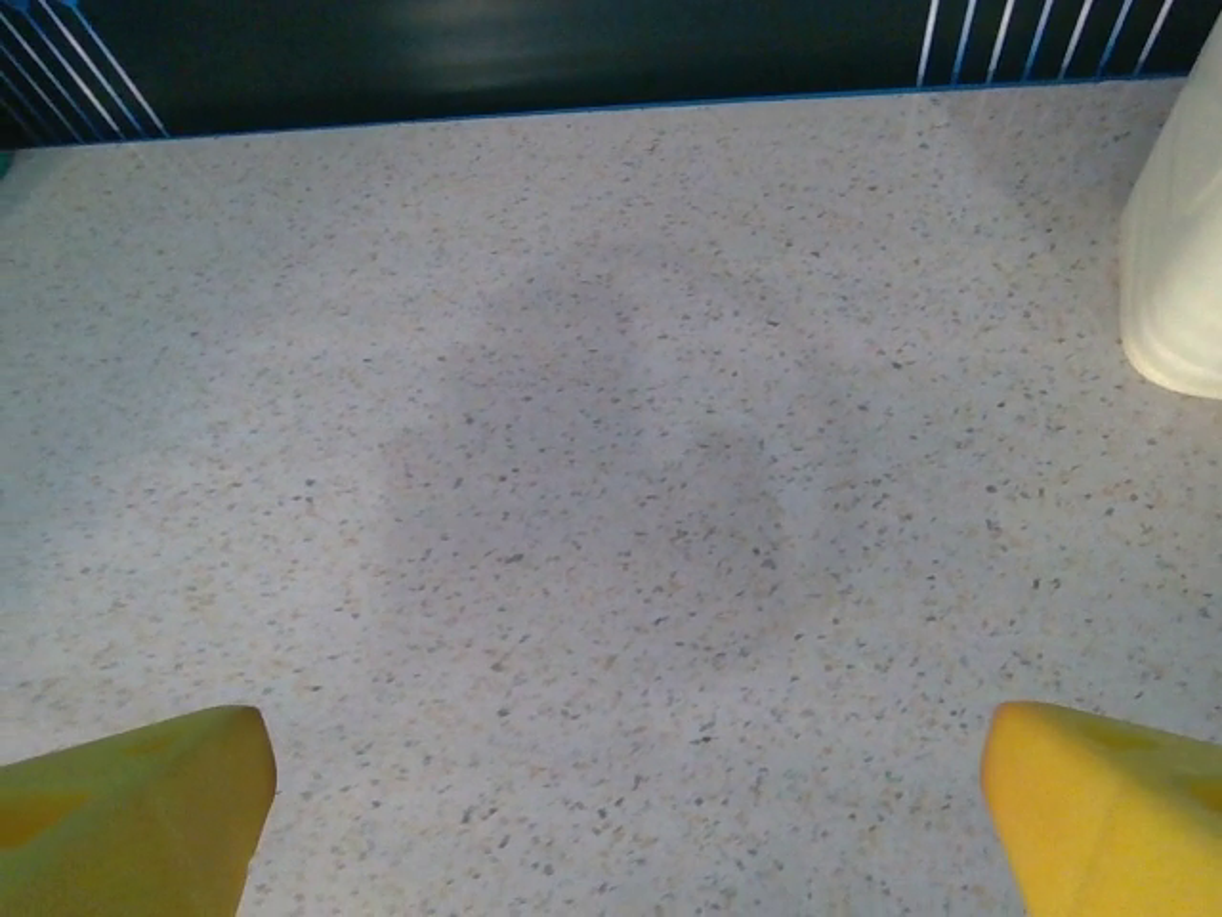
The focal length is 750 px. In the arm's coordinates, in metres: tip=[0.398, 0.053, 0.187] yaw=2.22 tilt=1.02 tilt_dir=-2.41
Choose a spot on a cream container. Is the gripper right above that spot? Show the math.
Cream container: pixel (1180, 230)
Where the gripper would land: (700, 857)
Error right in the picture ≈ 0.185 m
Error up in the picture ≈ 0.188 m
Picture right, in the arm's axes = (cos(yaw), sin(yaw)) = (cos(2.22), sin(2.22)) = (-0.605, 0.797)
Picture up, in the arm's axes = (-sin(yaw), cos(yaw)) = (-0.797, -0.605)
Move = error right × picture right + error up × picture up = 0.185 × (-0.605, 0.797) + 0.188 × (-0.797, -0.605) = (-0.262, 0.034) m
New position = tip + move = (0.398, 0.053) + (-0.262, 0.034) = (0.136, 0.087) m
Length of the move = √((-0.262)² + 0.034²) = 0.264 m
Lined up (within 0.02 m)? 0.264 ≥ 0.02, so no
